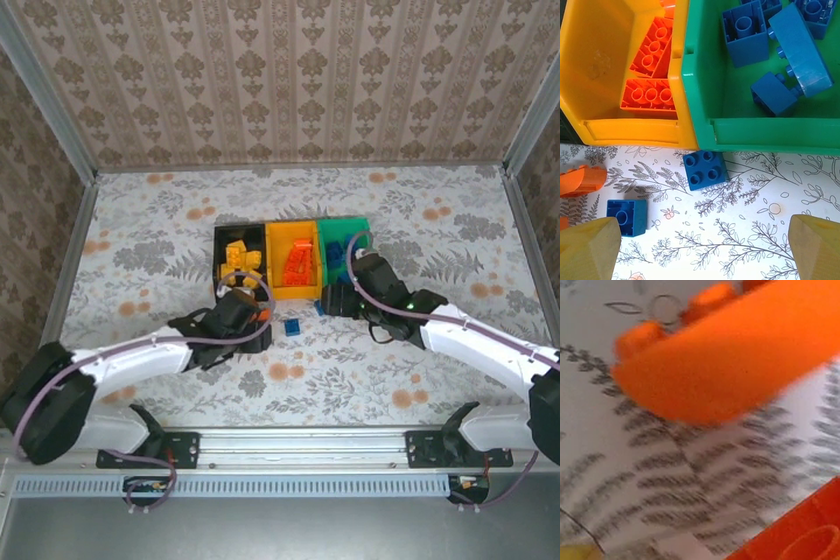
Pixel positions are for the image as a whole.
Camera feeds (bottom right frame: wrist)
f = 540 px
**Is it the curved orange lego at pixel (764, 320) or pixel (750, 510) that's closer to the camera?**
curved orange lego at pixel (764, 320)

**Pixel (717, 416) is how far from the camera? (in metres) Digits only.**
0.098

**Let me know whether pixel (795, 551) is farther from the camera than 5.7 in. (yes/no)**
No.

